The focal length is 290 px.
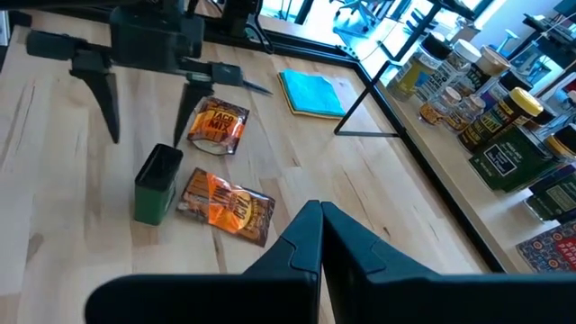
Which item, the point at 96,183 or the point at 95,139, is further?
the point at 95,139

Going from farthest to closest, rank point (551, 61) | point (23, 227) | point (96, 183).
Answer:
point (551, 61) → point (96, 183) → point (23, 227)

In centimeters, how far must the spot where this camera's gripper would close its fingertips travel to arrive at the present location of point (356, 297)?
4.7

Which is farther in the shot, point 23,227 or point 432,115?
point 432,115

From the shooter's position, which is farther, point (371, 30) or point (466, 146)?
point (371, 30)

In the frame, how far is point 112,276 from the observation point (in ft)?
0.975

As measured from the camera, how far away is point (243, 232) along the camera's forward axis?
0.378 m

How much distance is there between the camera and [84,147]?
372mm

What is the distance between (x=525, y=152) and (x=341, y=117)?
0.337 m

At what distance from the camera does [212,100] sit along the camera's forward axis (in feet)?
1.695

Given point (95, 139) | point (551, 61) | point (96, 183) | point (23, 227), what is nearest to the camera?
point (23, 227)

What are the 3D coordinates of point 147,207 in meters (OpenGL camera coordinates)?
(-0.159, -0.048, -0.320)

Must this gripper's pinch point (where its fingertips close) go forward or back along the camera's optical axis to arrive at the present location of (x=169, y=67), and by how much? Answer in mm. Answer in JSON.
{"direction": "forward", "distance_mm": 167}

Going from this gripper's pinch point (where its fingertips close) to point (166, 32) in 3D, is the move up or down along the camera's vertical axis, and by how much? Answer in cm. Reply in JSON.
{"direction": "up", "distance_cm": 13.1}

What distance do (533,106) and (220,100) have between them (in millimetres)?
484

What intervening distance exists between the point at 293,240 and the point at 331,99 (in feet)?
2.002

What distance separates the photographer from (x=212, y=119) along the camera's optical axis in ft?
1.556

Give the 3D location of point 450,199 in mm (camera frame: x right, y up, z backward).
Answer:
(332, -75, -609)

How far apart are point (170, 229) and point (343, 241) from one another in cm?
32.5

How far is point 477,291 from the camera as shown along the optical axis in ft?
0.114

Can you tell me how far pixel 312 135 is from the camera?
57.7 cm

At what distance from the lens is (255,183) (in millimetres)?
446

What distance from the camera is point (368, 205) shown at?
0.516m

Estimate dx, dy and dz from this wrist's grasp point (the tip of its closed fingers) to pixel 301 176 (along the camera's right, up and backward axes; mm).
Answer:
(6, -4, -385)

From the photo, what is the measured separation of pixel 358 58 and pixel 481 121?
0.489 m

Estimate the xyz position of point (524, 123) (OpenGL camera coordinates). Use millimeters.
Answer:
(344, 59, -428)

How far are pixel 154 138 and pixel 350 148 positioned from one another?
36.6 centimetres
